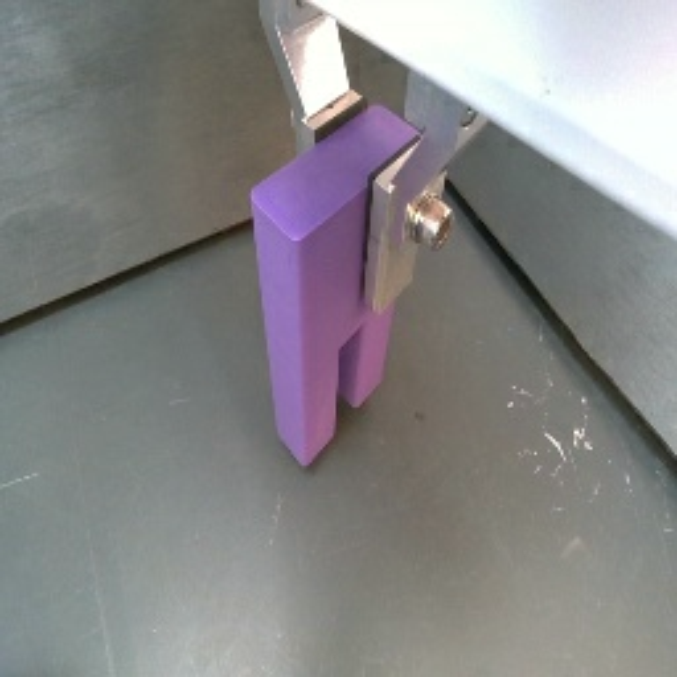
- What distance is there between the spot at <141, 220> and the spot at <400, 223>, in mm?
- about 169 millimeters
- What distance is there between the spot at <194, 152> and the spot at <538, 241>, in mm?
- about 206 millimeters
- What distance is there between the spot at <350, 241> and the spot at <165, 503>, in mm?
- about 124 millimeters
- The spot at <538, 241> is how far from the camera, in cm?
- about 24.4 centimeters
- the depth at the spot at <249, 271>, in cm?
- about 25.0 centimeters
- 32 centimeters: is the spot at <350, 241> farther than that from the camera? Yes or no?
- no
